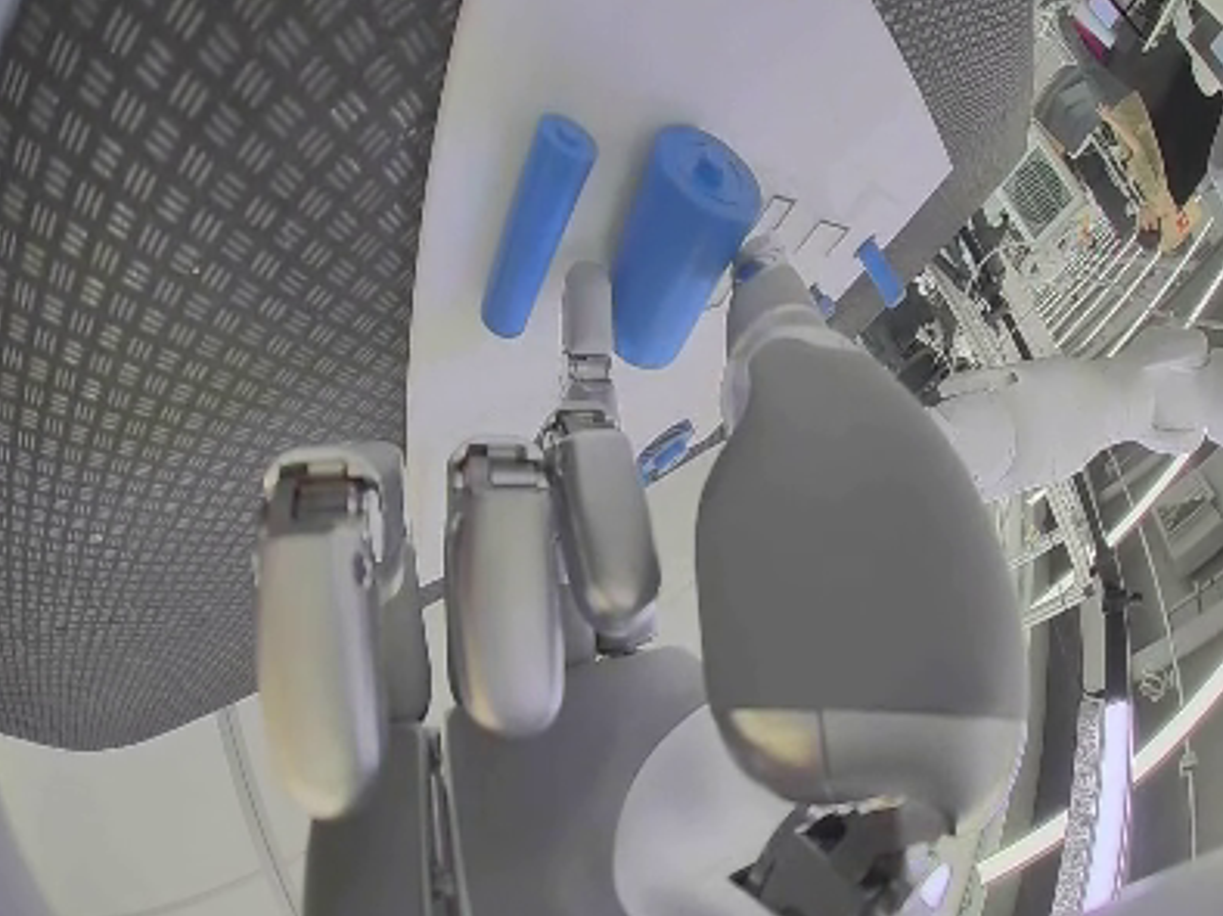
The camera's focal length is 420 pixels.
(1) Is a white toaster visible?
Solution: nope
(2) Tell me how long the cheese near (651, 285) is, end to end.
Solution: I can't spot any cheese.
(3) What does the thin rod near (535, 222) measure lengthwise?
Solution: close to 50 mm
